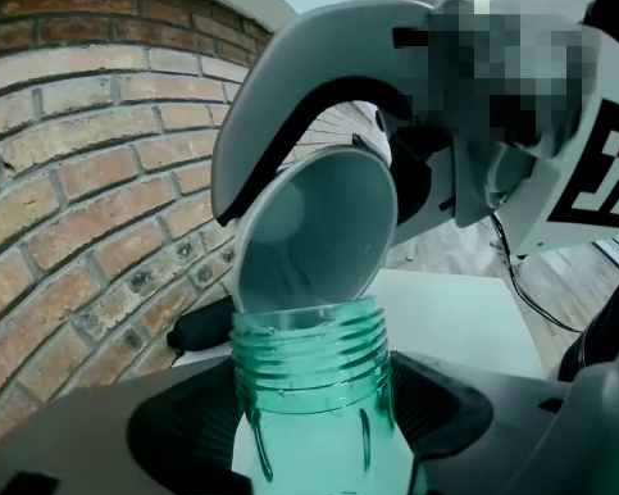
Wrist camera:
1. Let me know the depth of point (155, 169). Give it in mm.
~255 mm
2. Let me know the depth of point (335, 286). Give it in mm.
~111 mm
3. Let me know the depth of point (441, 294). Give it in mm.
~331 mm
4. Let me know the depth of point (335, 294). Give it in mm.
~110 mm
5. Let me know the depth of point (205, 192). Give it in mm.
~353 mm
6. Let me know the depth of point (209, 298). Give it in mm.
~362 mm
